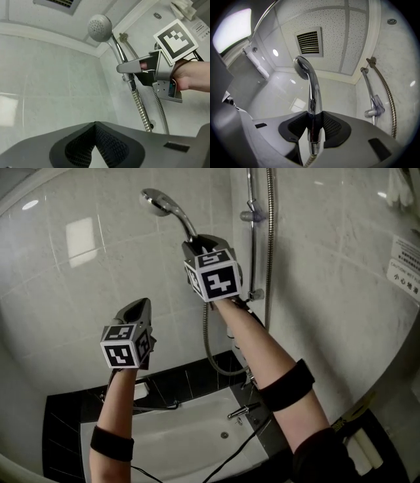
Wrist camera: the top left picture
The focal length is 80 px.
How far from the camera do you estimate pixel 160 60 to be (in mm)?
137

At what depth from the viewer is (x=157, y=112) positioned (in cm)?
39.0

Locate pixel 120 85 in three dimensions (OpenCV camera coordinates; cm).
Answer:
(11.0, 1.0, 58.6)

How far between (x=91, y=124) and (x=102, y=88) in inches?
20.15

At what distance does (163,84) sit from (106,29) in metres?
0.194

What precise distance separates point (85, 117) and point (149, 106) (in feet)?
1.196

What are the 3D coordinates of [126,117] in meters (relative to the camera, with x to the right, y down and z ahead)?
(0.152, 0.231, 0.522)

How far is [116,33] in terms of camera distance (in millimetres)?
589

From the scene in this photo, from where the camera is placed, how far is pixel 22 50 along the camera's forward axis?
294 mm

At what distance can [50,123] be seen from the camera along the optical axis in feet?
0.924

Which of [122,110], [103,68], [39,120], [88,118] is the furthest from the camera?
[103,68]

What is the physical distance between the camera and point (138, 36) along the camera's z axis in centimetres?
48.9

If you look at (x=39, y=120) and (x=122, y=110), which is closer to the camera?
(x=39, y=120)

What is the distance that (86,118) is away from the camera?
0.417 meters

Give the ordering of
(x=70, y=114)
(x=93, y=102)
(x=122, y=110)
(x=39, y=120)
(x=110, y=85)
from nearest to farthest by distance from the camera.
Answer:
1. (x=39, y=120)
2. (x=70, y=114)
3. (x=93, y=102)
4. (x=122, y=110)
5. (x=110, y=85)

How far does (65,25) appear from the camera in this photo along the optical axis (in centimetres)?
42.6

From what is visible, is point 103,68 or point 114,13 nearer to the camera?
point 114,13

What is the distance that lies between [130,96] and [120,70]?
34.7 cm

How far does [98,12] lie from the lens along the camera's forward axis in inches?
16.50

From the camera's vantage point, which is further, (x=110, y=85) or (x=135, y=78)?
(x=110, y=85)

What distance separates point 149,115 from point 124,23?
651 millimetres

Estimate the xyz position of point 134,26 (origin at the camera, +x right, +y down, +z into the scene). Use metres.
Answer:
(0.227, -0.427, 0.505)

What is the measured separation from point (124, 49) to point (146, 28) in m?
0.214
